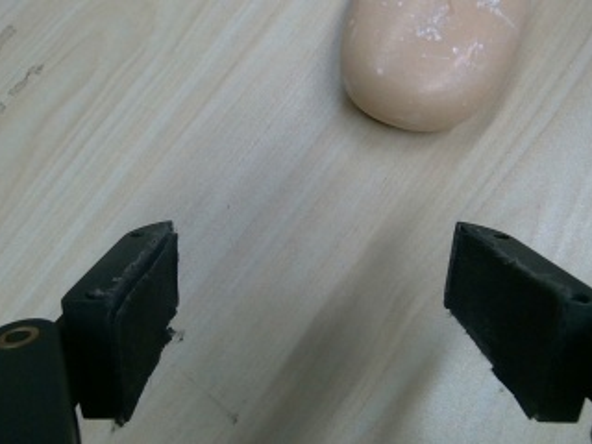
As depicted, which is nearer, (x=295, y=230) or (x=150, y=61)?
(x=295, y=230)

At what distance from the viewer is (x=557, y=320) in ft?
0.223

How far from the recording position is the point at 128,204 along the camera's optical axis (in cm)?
14.9

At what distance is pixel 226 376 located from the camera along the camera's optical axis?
0.436 ft

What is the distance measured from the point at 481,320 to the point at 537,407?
2.0 cm

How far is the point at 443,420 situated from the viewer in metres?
0.126

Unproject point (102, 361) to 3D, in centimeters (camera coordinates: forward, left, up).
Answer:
(6.5, 3.2, -2.3)

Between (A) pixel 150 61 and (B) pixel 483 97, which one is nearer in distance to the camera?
(B) pixel 483 97

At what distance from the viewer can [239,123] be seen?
0.506 ft

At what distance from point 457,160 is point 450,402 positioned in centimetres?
8.1

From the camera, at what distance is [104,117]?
159 millimetres

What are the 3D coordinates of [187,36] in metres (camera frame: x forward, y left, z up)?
(0.165, 0.045, 0.078)

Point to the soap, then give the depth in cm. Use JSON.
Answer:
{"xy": [430, 56], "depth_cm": 12.7}

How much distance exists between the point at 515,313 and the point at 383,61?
0.086 meters

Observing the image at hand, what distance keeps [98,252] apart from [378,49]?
0.121 metres

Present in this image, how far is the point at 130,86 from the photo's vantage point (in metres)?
0.161

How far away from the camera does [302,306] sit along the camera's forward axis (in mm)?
137
